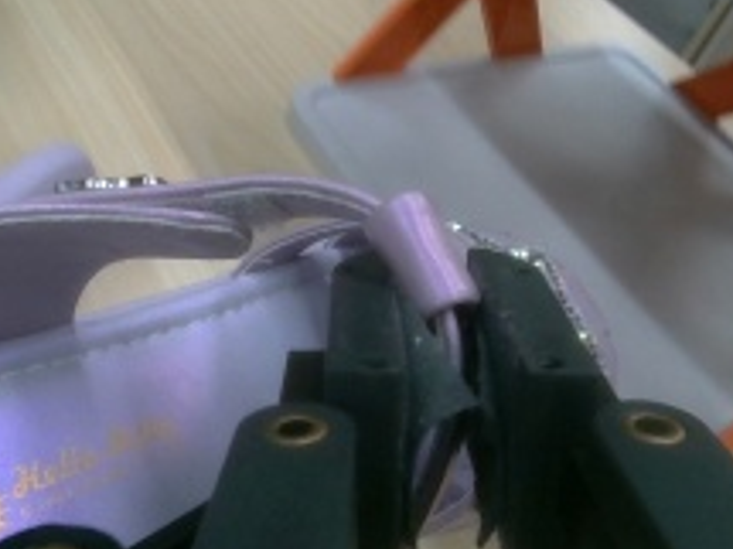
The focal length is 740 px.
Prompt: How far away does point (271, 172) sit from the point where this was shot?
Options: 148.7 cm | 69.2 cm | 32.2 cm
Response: 32.2 cm

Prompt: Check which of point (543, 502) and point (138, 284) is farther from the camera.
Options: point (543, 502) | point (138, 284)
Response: point (138, 284)

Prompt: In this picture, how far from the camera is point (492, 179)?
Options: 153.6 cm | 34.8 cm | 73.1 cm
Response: 34.8 cm

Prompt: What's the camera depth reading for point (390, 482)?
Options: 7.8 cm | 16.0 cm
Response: 7.8 cm

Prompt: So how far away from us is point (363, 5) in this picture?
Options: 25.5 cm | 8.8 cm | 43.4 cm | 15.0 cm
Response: 43.4 cm

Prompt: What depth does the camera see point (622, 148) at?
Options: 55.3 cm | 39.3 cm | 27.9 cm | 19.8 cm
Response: 39.3 cm

